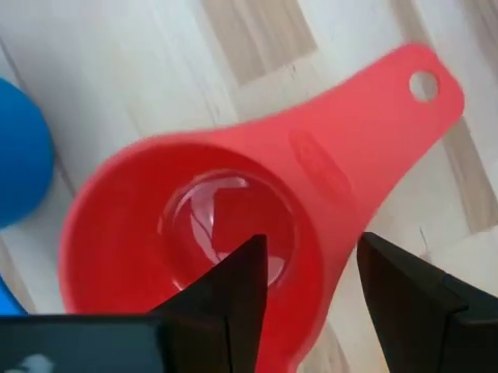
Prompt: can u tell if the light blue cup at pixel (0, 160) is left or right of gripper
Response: The answer is left.

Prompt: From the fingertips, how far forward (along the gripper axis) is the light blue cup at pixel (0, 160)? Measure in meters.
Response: About 0.021 meters along the axis.

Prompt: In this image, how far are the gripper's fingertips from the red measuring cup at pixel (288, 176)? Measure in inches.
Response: The fingertips are 1.1 inches from the red measuring cup at pixel (288, 176).

